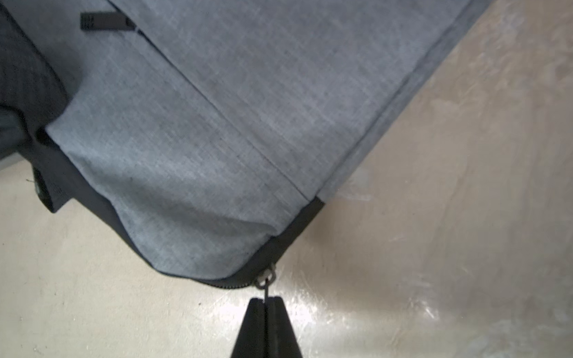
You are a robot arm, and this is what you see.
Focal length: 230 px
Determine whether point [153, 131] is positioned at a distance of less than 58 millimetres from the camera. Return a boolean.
False
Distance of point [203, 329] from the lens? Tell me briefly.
Around 144 millimetres.
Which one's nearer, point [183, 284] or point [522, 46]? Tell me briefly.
Point [522, 46], it seems.
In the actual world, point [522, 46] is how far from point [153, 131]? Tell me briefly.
That's roughly 179 millimetres.
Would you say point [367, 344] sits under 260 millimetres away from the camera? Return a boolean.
True
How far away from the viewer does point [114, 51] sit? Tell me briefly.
The depth is 113 millimetres.
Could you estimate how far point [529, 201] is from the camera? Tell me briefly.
Roughly 118 millimetres.
